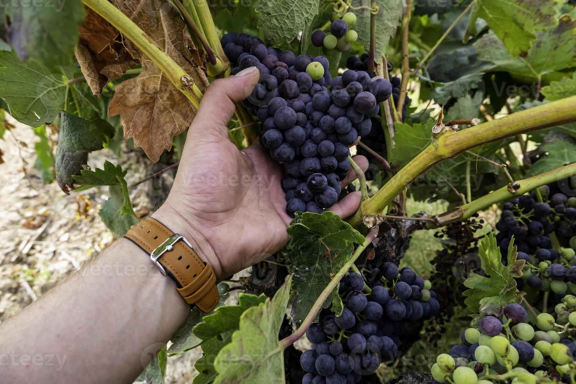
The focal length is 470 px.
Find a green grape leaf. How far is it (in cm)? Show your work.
Location: (317, 256)
Opposite edges: (296, 323), (330, 212)
Size in pixels = √((330 − 296)² + (323 − 212)²) = 116 px
Actual size ≈ 7.1 cm
Distance from the camera = focal length × actual size ÷ size in pixels = 470 × 7.1 ÷ 116 = 28.8 cm
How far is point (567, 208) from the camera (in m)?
0.35
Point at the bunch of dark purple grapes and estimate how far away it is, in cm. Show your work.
Location: (307, 116)
Opposite edges: (259, 38), (340, 191)
Size in pixels = √((340 − 259)² + (191 − 38)²) = 173 px
Actual size ≈ 10.8 cm
Distance from the camera = focal length × actual size ÷ size in pixels = 470 × 10.8 ÷ 173 = 29.3 cm
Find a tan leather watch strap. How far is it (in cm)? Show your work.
Location: (178, 262)
Opposite edges: (139, 222), (216, 303)
Size in pixels = √((216 − 139)² + (303 − 222)²) = 112 px
Actual size ≈ 7.0 cm
Distance from the camera = focal length × actual size ÷ size in pixels = 470 × 7.0 ÷ 112 = 29.4 cm
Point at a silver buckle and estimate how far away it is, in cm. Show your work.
Location: (166, 249)
Opposite edges: (154, 262), (181, 236)
Size in pixels = √((181 − 154)² + (262 − 236)²) = 37 px
Actual size ≈ 2.4 cm
Distance from the camera = focal length × actual size ÷ size in pixels = 470 × 2.4 ÷ 37 = 30.5 cm
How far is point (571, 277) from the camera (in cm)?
28.3
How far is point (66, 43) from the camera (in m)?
0.20
